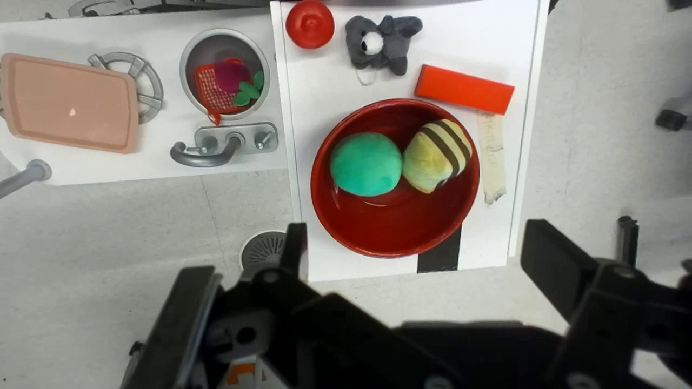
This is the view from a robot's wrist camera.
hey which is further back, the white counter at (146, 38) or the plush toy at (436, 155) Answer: The white counter
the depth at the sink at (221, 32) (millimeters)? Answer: 703 millimeters
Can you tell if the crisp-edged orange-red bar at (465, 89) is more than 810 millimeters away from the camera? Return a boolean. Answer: False
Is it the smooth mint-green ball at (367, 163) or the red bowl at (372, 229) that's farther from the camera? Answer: The red bowl
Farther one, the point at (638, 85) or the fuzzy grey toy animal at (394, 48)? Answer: The point at (638, 85)
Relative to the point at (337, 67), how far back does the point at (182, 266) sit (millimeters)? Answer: 1019 millimeters
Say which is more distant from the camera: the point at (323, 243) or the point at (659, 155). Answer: The point at (659, 155)
